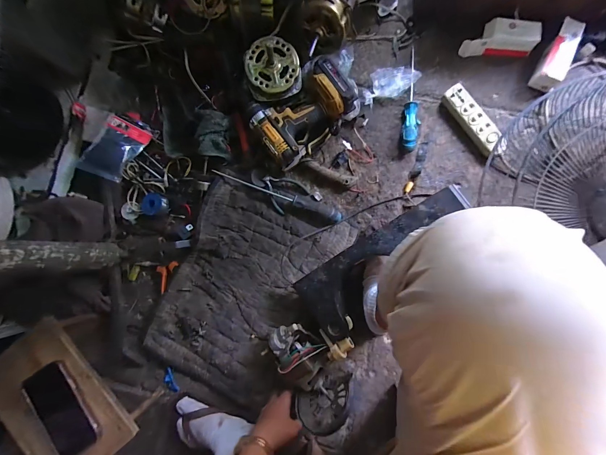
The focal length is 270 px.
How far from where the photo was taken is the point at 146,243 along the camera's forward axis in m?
0.685

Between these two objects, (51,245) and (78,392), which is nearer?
(51,245)

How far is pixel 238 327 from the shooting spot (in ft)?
2.050

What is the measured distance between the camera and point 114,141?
0.658 metres

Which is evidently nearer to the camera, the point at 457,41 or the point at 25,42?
the point at 25,42

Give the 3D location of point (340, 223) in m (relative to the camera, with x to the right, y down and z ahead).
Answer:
(0.087, -0.010, 0.623)

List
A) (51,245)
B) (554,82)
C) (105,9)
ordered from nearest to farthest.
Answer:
1. (51,245)
2. (554,82)
3. (105,9)

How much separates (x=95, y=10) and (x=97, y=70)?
0.124 metres

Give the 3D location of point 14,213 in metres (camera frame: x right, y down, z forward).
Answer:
(-0.679, -0.034, 0.638)

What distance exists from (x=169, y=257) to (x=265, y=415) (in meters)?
0.423

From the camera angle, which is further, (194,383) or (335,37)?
(194,383)

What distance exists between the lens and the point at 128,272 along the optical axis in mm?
654

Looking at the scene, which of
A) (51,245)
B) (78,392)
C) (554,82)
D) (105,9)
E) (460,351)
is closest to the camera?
(460,351)

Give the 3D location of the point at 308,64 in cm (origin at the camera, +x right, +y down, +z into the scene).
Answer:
(1.3, -35.7, 59.4)

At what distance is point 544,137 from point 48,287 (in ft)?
3.934

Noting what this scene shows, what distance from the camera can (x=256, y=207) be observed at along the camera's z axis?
63.2 cm

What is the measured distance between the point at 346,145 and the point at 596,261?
21.04 inches

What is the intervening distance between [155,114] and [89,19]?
9.17 inches

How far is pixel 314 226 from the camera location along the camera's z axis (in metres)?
0.614

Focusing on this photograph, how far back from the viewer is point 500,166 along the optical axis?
600mm

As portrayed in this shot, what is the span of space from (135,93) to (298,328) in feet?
2.303

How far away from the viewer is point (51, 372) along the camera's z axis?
518mm

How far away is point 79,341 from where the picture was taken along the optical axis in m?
0.576
